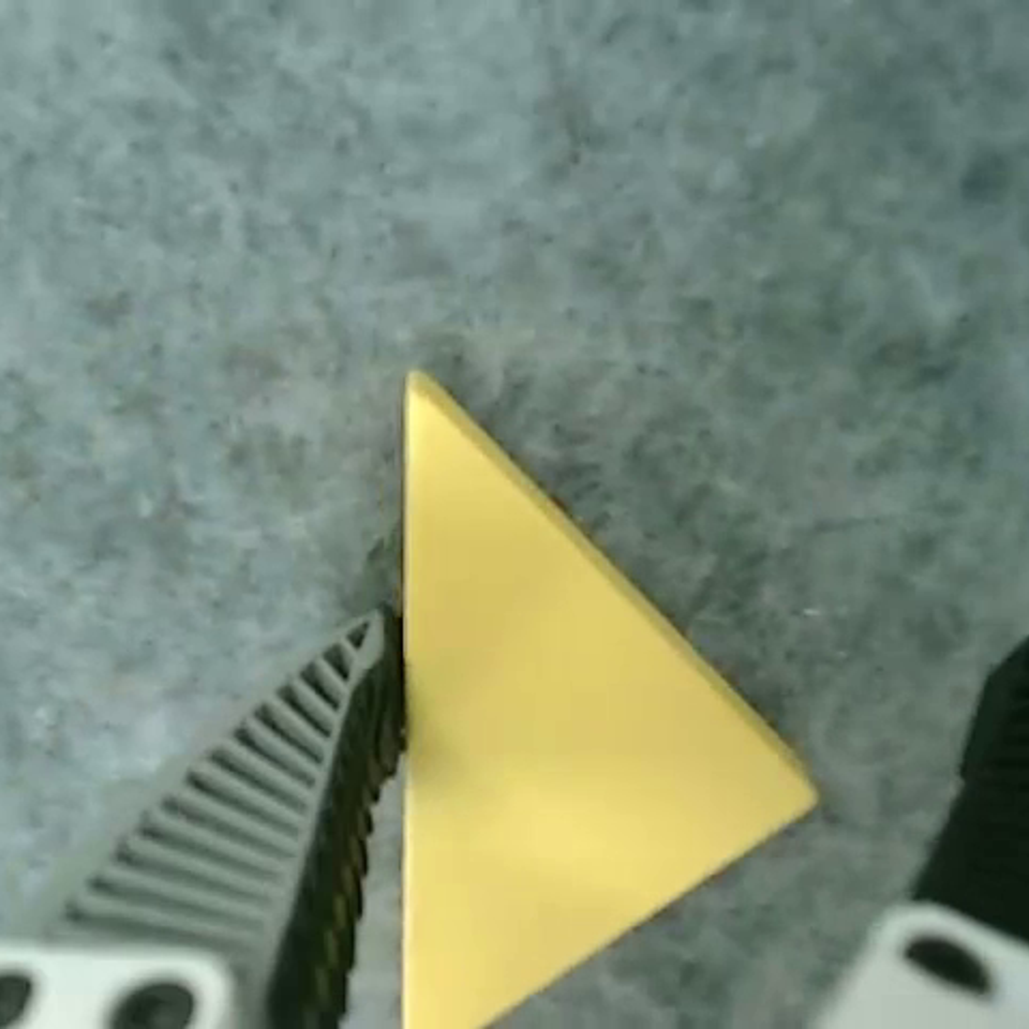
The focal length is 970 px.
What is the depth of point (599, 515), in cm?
10.4
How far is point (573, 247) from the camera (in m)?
0.09
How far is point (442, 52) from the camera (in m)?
0.09
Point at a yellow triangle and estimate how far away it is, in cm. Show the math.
Position in the image: (592, 772)
Edges: (407, 700), (741, 702)
Size in pixels = sqrt((741 - 407)**2 + (702 - 700)**2) = 334 px
True size ~ 3.8 cm
Depth = focal length * true size / size in pixels = 970 * 3.8 / 334 = 11.0 cm
